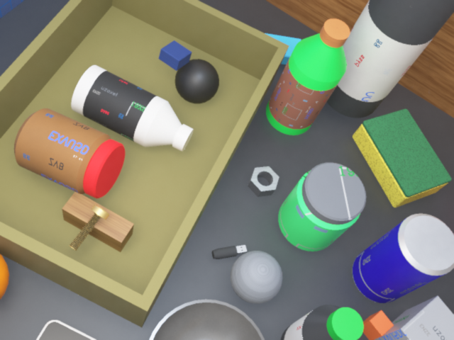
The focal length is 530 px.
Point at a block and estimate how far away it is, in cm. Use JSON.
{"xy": [103, 229], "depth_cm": 56.4}
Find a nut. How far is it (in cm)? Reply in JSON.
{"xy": [266, 175], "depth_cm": 66.6}
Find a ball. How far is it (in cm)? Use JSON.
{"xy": [256, 277], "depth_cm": 55.3}
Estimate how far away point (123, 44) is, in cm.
72.1
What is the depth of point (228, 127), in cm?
69.4
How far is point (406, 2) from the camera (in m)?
0.571
